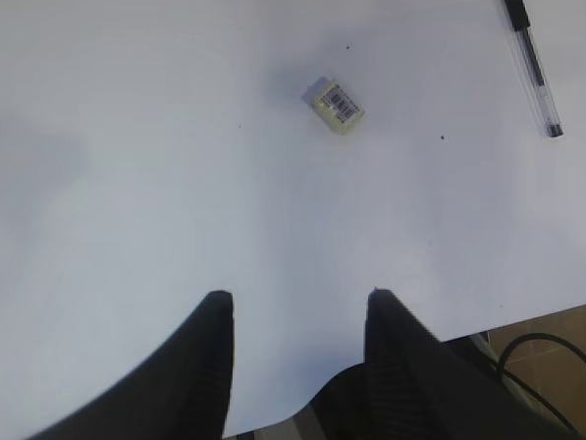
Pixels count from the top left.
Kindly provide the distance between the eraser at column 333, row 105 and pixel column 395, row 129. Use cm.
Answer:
roughly 5.2cm
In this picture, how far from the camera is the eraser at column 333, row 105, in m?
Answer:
About 0.321m.
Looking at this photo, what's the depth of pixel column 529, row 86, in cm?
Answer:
I'd estimate 35.8cm.
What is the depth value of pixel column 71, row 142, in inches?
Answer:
About 12.1in from the camera.
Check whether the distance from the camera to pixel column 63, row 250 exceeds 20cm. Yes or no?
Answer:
yes
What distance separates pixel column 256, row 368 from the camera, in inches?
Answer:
It's 13.3in away.
